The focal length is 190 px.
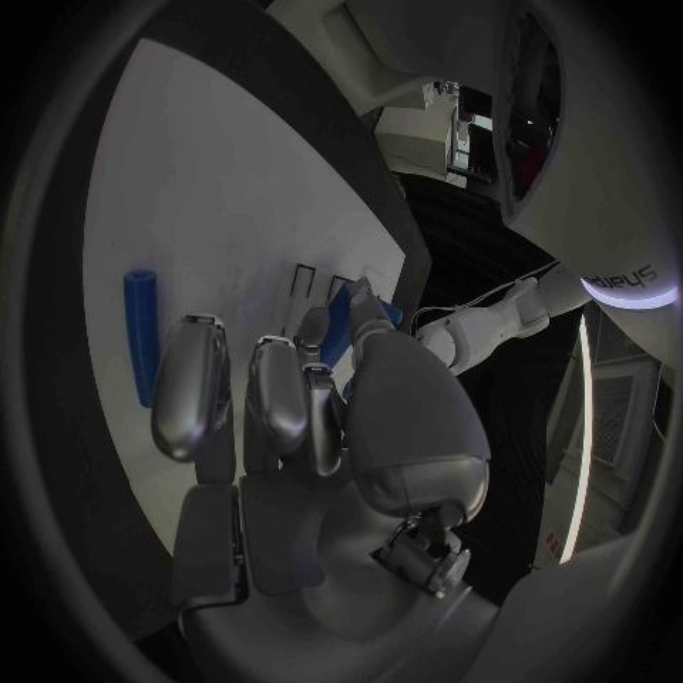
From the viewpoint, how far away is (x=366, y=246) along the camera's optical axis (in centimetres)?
21.0

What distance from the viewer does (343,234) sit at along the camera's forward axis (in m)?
0.169

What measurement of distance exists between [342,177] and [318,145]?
3.6cm

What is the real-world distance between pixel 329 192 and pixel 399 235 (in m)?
0.190

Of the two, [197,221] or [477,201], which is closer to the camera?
[197,221]

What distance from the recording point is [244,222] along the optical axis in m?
0.093

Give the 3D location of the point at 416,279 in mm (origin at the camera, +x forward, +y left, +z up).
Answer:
(495, -222, 137)

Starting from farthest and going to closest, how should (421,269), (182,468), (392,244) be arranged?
(421,269)
(392,244)
(182,468)

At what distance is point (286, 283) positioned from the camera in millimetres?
136

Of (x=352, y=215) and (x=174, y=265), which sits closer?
(x=174, y=265)

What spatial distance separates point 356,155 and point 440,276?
1.292 meters

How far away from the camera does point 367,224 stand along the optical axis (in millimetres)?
196

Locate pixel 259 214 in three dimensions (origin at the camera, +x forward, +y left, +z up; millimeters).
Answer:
(98, 45, 60)

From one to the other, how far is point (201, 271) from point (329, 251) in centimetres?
10.7

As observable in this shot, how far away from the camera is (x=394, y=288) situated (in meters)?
0.346

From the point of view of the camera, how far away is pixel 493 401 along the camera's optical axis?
2.962 ft

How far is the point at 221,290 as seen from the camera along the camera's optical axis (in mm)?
96

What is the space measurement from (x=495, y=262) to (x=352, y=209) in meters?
1.407

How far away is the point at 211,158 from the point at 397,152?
5.199 ft

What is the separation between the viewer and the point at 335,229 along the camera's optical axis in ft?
0.517

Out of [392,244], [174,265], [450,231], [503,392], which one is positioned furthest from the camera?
[450,231]

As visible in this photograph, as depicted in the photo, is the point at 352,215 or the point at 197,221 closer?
the point at 197,221

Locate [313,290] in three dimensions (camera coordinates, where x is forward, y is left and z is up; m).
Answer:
(0.157, 0.019, 0.033)
